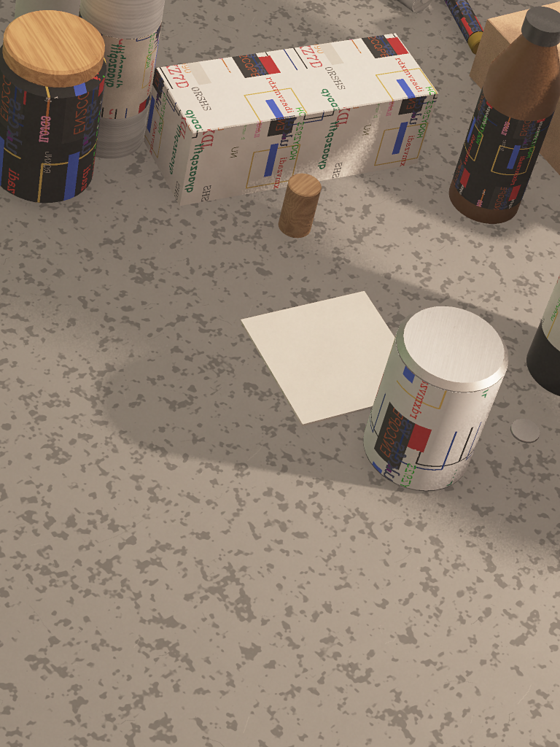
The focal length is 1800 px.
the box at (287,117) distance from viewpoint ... 133cm
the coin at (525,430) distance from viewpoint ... 126cm
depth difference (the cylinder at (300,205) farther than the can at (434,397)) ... 19cm
